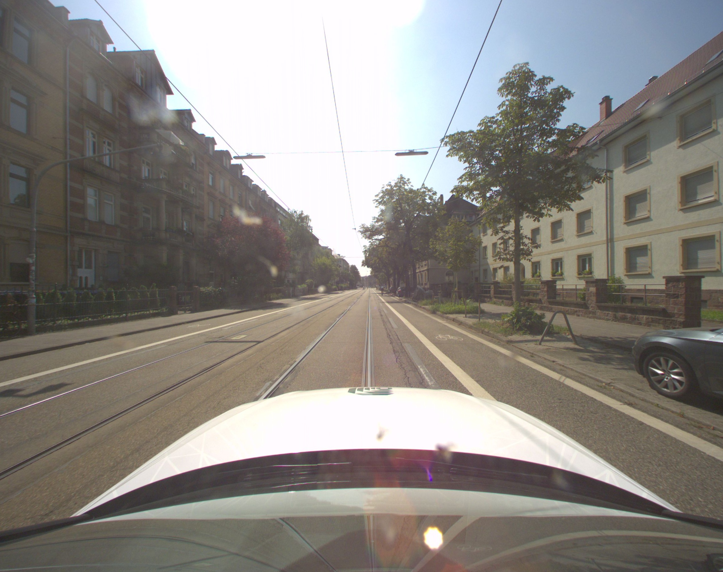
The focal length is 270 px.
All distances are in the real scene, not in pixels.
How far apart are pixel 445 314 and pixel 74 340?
46.6ft

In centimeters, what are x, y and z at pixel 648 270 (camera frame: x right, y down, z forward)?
(1528, -75, 1466)

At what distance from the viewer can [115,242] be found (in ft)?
59.2

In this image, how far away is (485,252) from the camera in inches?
1399

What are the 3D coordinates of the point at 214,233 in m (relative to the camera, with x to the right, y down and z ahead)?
(-16.81, -5.58, 29.93)

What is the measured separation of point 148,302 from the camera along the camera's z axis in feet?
46.9

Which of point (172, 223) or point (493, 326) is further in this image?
point (172, 223)

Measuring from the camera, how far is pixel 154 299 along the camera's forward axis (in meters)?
14.5

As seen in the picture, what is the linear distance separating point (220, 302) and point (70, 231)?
8727mm

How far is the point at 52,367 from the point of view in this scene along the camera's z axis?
5507 mm

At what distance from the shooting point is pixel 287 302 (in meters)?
28.7

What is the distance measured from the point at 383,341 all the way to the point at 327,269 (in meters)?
60.5

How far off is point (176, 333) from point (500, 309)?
15428 millimetres

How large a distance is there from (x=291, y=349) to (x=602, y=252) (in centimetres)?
2037

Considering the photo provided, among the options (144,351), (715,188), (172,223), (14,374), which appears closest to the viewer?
(14,374)

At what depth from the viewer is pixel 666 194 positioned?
44.7 feet

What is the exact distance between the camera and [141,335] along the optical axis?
364 inches

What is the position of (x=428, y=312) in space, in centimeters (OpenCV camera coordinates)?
(372, 169, 1624)

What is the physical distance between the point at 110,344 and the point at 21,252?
11.7 m

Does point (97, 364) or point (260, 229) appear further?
point (260, 229)

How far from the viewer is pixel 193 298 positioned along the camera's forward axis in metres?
17.0

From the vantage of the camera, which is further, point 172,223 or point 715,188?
point 172,223

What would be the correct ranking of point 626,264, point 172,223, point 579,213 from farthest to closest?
point 172,223 → point 579,213 → point 626,264
